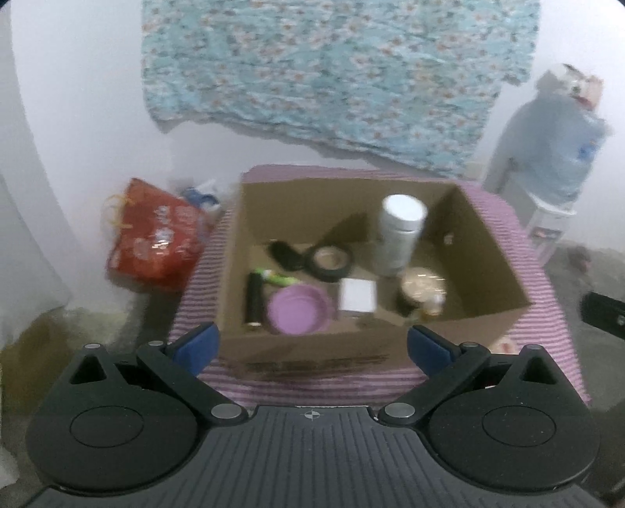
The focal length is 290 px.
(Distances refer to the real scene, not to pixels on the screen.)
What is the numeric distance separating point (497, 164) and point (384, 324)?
3.235 feet

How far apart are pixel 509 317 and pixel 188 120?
3.590 feet

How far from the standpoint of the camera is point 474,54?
662 mm

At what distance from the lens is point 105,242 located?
27.21 inches

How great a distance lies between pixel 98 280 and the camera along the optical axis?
697 millimetres

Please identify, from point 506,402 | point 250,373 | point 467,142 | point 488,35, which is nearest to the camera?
point 506,402

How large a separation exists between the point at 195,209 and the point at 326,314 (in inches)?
28.78

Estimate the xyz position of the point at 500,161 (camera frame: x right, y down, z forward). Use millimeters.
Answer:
(727, -370, 937)

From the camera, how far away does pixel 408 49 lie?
27.28 inches

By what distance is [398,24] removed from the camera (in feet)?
2.089

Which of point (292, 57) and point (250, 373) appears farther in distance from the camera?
point (292, 57)

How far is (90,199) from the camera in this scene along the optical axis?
2.003ft

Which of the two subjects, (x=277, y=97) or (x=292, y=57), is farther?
(x=277, y=97)

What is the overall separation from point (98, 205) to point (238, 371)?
27.53 inches

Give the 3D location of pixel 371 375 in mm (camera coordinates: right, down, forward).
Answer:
(61, 127, 294)

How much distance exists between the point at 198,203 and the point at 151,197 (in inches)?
8.41

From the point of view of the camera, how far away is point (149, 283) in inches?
27.75

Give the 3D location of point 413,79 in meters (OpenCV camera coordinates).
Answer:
(0.309, -0.557, 0.762)

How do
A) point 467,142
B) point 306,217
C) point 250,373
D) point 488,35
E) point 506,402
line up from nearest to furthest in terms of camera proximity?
point 506,402 → point 250,373 → point 306,217 → point 488,35 → point 467,142

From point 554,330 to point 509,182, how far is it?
84.1cm

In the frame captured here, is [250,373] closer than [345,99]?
Yes

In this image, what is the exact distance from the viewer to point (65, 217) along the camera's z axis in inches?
20.69

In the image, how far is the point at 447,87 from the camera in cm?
76.6
